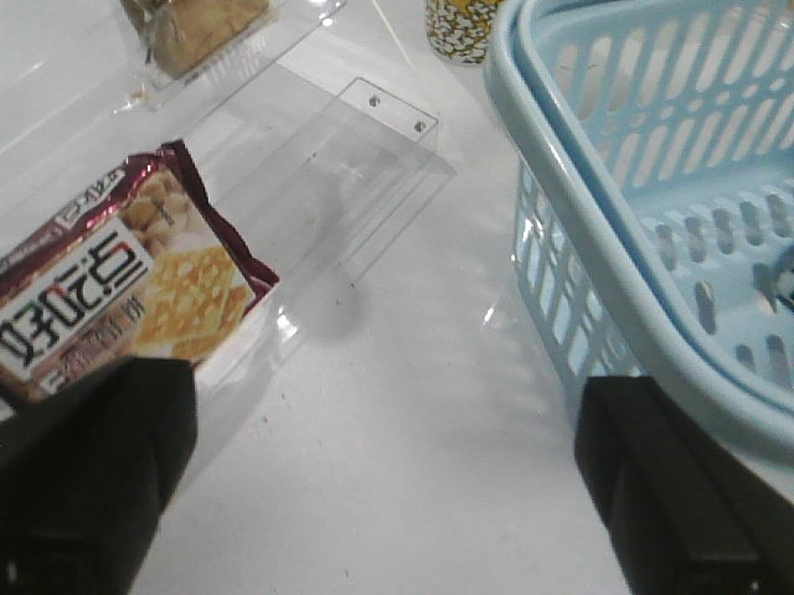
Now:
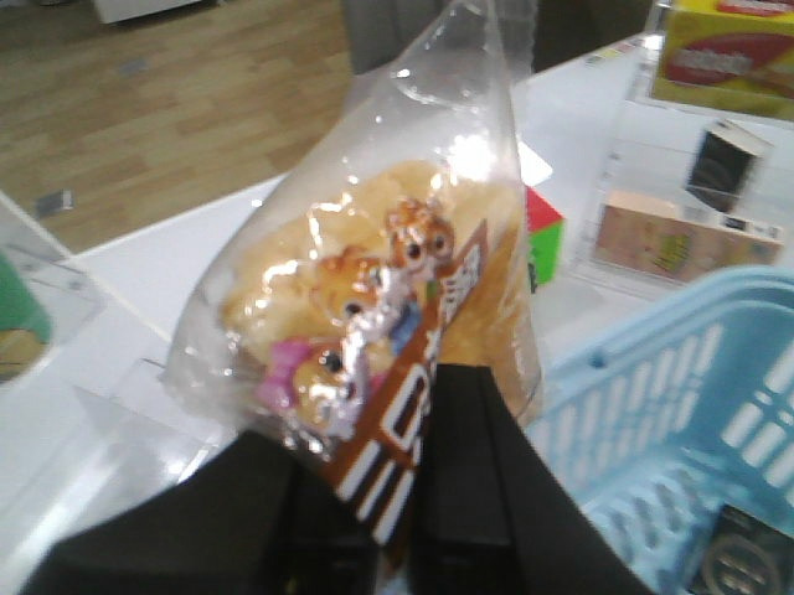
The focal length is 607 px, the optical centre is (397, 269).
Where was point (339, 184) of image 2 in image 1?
out of view
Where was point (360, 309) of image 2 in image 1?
out of view
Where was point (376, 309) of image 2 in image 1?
out of view
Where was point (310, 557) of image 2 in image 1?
out of view
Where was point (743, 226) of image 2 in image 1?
out of view
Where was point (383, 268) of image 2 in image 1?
out of view
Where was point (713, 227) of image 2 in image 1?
out of view
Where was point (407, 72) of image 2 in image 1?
out of view
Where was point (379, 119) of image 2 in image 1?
out of view
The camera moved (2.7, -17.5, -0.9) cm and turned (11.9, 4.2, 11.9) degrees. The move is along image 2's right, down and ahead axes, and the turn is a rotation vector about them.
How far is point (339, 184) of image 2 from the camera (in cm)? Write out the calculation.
In image 1: out of view, so can't triangulate
Depth by eye ≈ 10.6 cm
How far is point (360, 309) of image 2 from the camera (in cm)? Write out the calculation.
In image 1: out of view, so can't triangulate
Depth by eye ≈ 8.7 cm
